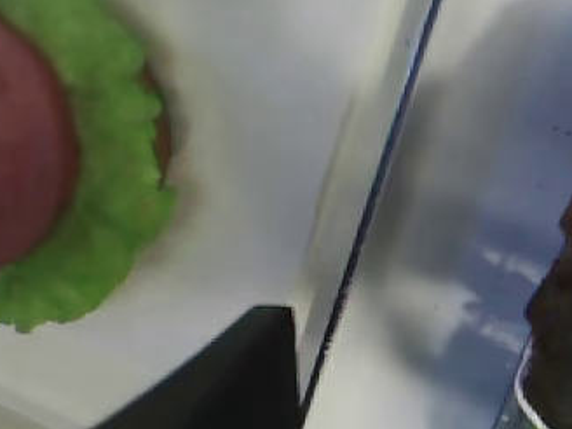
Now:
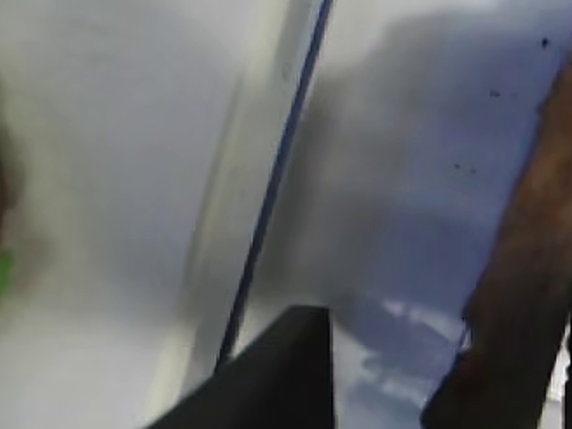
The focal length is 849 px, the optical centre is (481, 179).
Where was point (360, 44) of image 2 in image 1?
[472, 17]
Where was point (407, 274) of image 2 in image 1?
[506, 226]
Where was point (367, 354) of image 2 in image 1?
[468, 298]
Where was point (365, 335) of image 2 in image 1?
[468, 280]
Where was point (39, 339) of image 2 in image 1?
[190, 271]
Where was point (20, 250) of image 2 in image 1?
[179, 192]
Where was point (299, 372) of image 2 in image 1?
on the gripper
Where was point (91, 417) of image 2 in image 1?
hidden
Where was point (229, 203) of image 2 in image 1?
[354, 156]
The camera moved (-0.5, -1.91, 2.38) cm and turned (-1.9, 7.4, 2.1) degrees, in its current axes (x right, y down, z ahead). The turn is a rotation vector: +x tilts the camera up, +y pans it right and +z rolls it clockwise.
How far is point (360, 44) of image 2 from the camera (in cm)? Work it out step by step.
Same point in image 1: (472, 17)
Lens distortion: small
Corrected for the turn = (472, 17) rotated by (1.9, -7.4, -2.1) degrees = (355, -12)
Shift in y = -12 - 44 = -56 px
Pixels from centre = -12 - 179 = -191 px
Depth = (focal length * move down - pixels from centre * move ahead) / shift = (849 * (-1.91) - (-191) * 2.38) / (-56) = (-1621.59 - (-454.58)) / (-56) = -1167.01 / (-56) = 20.8 cm
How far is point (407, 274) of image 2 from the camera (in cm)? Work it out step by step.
Same point in image 1: (506, 226)
Lens distortion: small
Corrected for the turn = (506, 226) rotated by (1.9, -7.4, -2.1) degrees = (397, 199)
Shift in y = 199 - 274 = -75 px
Pixels from centre = 199 - 179 = 20 px
Depth = (focal length * move down - pixels from centre * move ahead) / shift = (849 * (-1.91) - 20 * 2.38) / (-75) = (-1621.59 - 47.6) / (-75) = -1669.19 / (-75) = 22.3 cm
